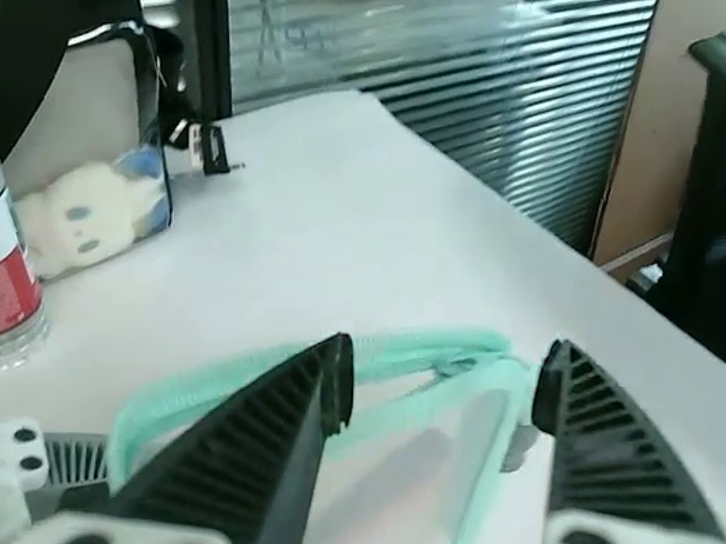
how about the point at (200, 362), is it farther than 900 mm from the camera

no

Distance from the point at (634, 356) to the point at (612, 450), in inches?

15.8 in

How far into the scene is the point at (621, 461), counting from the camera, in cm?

9.3 cm

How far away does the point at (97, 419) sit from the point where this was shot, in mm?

378 mm

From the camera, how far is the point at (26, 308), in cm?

36.9 cm

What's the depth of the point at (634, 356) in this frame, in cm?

46.2 cm

